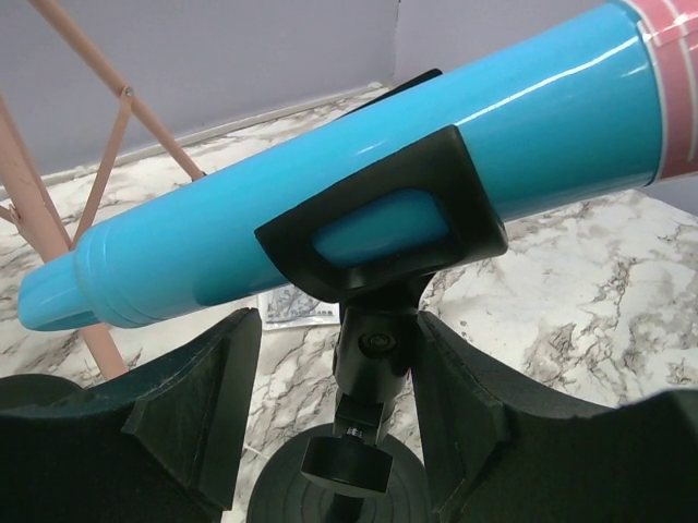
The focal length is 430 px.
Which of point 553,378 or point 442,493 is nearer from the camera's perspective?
point 442,493

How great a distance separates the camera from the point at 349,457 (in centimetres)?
13.3

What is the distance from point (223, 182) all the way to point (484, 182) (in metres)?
0.06

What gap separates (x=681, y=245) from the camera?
475 mm

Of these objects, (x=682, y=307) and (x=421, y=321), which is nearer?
(x=421, y=321)

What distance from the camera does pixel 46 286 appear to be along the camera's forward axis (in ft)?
0.40

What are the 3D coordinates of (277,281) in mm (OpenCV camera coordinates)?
(-18, 4, 104)

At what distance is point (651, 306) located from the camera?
40.0 cm

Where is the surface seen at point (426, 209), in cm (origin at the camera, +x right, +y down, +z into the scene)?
(1.5, -1.1, 8.5)

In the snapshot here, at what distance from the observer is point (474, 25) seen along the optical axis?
2.170 feet

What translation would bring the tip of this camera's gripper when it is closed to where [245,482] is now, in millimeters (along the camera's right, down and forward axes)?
(-59, 113, 111)

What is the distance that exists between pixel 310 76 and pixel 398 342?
26.29 inches

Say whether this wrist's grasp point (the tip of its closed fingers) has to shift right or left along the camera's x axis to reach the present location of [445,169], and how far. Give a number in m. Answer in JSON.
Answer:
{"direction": "right", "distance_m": 0.024}

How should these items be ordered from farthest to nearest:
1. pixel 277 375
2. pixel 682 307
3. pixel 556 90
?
pixel 682 307, pixel 277 375, pixel 556 90

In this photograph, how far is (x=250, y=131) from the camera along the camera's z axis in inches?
24.13

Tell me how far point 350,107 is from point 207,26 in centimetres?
24.6

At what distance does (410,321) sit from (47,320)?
10.7 cm

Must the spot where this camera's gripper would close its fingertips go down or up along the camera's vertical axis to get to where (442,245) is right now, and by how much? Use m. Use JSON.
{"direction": "up", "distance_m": 0.023}

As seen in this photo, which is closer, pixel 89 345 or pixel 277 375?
pixel 89 345

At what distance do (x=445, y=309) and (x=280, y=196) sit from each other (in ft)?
1.01

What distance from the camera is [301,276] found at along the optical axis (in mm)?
96

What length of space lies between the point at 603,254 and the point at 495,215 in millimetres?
439

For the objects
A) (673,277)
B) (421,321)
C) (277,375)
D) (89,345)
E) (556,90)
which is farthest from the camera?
(673,277)

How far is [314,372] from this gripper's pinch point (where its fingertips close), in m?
0.18

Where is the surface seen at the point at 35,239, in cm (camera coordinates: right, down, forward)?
(-16.8, -1.5, 22.4)

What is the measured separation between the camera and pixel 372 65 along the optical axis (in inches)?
30.56

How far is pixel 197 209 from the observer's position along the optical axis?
100 millimetres
